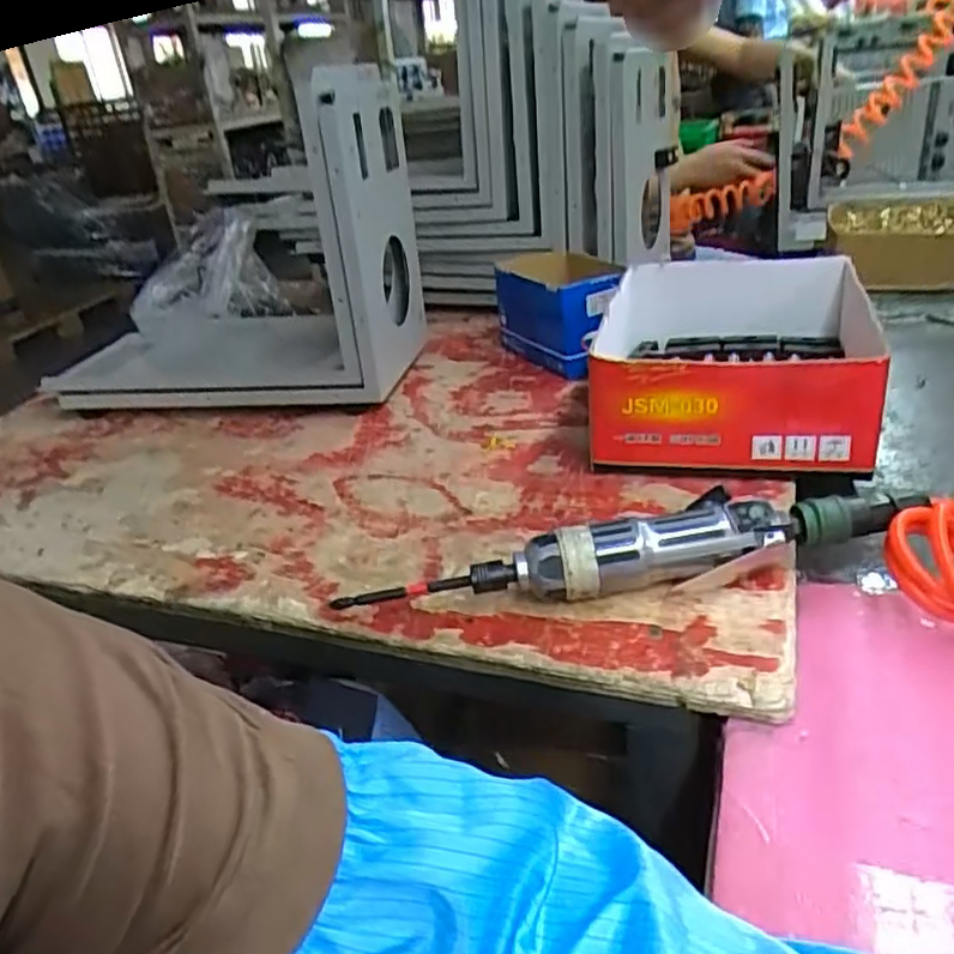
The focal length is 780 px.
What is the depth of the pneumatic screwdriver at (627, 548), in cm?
45.2
